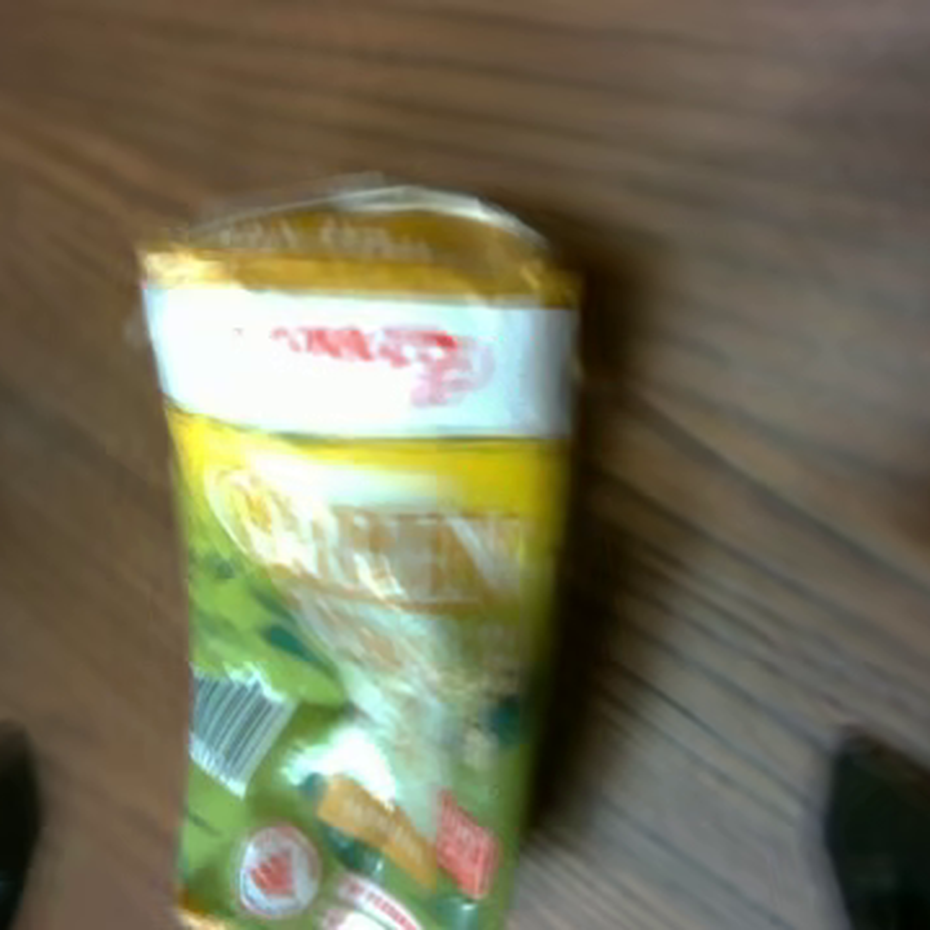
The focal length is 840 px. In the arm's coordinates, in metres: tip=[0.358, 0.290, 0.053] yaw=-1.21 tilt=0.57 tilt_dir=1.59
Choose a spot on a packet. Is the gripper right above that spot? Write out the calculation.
Packet: at (360, 311)
Going straight down, the gripper lands at: (545, 655)
Offset right in the image ≈ -0.019 m
Offset up in the image ≈ 0.050 m
Image right, in the arm's axes = (cos(yaw), sin(yaw)) = (cos(-1.21), sin(-1.21)) = (0.353, -0.936)
Image up, in the arm's axes = (-sin(yaw), cos(yaw)) = (0.936, 0.353)
Move = offset right × image right + offset up × image up = -0.019 × (0.353, -0.936) + 0.050 × (0.936, 0.353) = (0.040, 0.035) m
Target = tip + move = (0.358, 0.290) + (0.040, 0.035) = (0.398, 0.325) m
Distance to move = √(0.040² + 0.035²) = 0.053 m
Lined up (within 0.02 m)? 0.053 ≥ 0.02, so no
